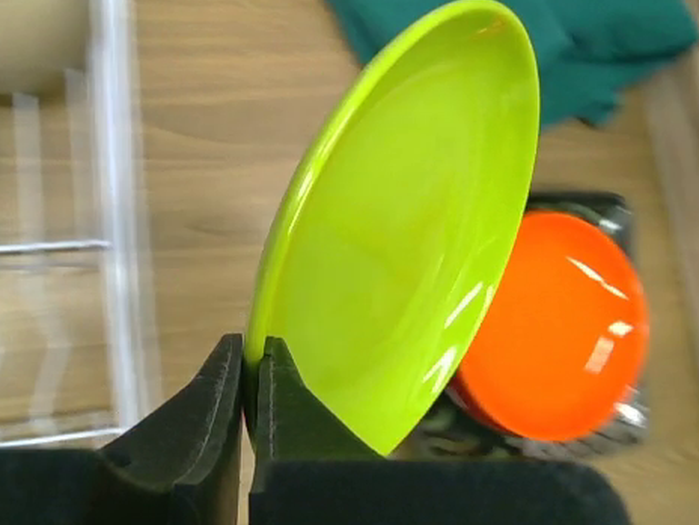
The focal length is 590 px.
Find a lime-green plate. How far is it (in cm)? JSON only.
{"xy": [393, 231], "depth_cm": 19.8}
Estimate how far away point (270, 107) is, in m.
0.400
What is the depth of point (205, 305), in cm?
38.3
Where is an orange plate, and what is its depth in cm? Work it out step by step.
Position in the image: (558, 350)
Opposite edges: (521, 435), (606, 237)
Apparent size = sqrt((606 - 521)^2 + (435 - 237)^2) = 215 px
True size: about 14.8 cm
Distance from the camera = focal length * true size / apparent size = 590 * 14.8 / 215 = 40.6 cm
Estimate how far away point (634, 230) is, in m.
0.474
